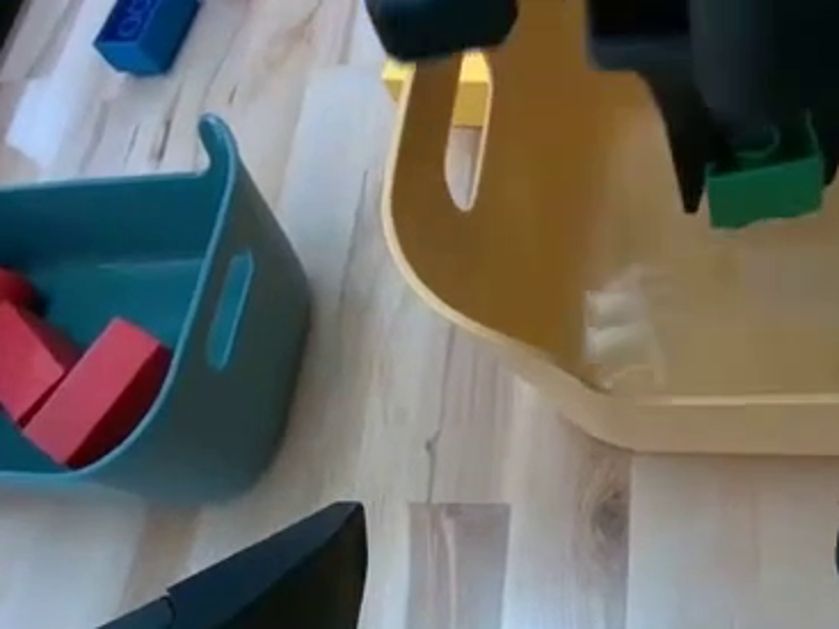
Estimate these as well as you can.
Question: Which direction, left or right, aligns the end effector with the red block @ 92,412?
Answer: My answer: left.

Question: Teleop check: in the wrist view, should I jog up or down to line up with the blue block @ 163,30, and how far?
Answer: Offset is 4.6 inches up.

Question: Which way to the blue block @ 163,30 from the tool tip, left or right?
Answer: The answer is left.

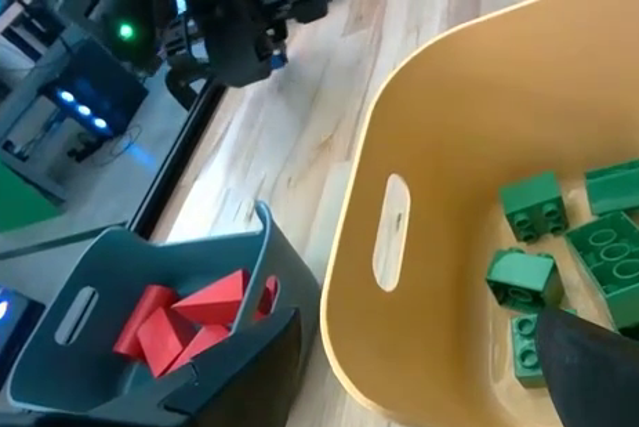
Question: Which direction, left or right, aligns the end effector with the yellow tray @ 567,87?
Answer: My answer: right.

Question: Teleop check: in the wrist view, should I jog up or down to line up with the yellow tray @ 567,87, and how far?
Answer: Offset is 2.2 inches up.

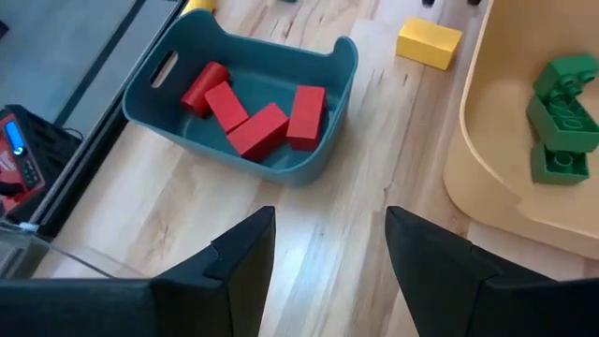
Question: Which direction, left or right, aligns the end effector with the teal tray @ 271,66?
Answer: My answer: left.

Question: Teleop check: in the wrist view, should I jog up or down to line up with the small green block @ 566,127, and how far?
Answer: Offset is 0.2 inches up.

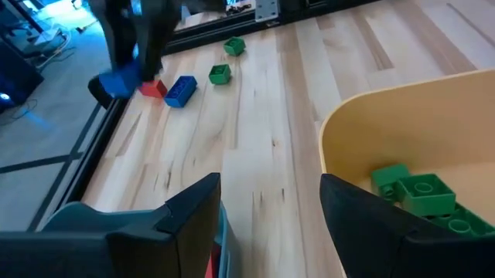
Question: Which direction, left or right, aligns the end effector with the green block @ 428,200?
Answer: My answer: right.

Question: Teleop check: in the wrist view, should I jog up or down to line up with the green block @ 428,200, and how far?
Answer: Offset is 2.2 inches down.

